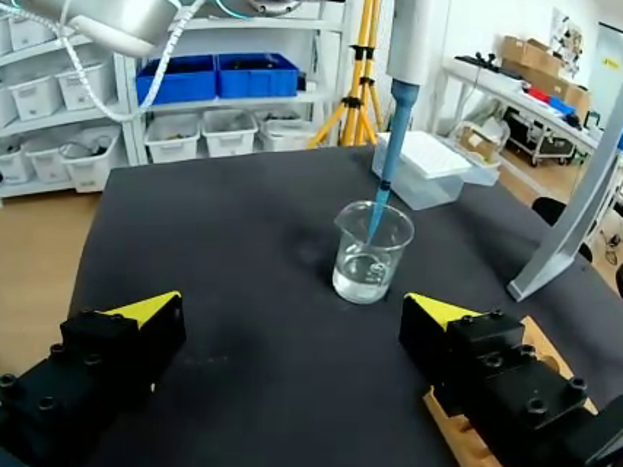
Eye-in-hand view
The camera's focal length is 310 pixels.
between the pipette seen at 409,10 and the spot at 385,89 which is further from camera the spot at 385,89
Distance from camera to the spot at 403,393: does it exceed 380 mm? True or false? false
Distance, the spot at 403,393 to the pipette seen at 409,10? 284 mm
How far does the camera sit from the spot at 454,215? 425 mm
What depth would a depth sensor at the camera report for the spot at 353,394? 226 mm
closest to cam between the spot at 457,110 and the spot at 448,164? the spot at 448,164
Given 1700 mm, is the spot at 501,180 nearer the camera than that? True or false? false
